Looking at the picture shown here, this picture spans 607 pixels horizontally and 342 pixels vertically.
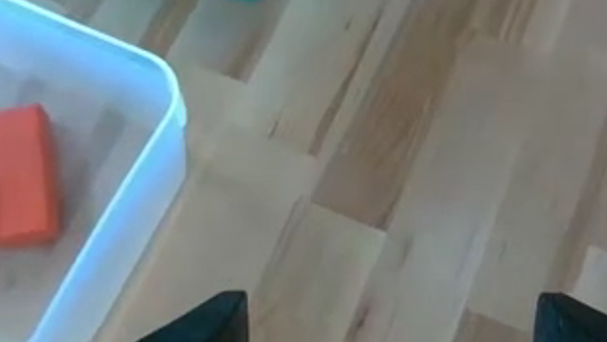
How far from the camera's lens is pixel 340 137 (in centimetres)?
30.0

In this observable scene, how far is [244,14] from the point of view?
0.327 metres

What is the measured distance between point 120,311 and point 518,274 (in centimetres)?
17.4

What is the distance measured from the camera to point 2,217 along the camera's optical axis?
0.273 m

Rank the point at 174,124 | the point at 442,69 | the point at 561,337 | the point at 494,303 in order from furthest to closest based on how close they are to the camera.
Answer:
the point at 442,69 → the point at 494,303 → the point at 174,124 → the point at 561,337

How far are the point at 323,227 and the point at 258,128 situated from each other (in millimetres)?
58

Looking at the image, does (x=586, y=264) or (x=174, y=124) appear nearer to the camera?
(x=174, y=124)

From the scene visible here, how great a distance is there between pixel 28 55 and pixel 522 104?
0.236 metres

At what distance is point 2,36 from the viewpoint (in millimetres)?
305

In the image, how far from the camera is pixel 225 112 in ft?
1.006

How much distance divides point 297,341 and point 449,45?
0.163m

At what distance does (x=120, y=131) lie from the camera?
11.95 inches

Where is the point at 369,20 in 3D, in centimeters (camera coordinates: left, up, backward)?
(-3.4, 7.5, -32.4)

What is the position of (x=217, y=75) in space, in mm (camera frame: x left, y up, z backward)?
(41, 46, -314)

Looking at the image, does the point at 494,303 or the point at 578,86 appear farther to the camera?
the point at 578,86

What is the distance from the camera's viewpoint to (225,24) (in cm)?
32.5

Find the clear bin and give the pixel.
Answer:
(135, 178)

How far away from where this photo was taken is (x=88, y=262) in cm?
22.5
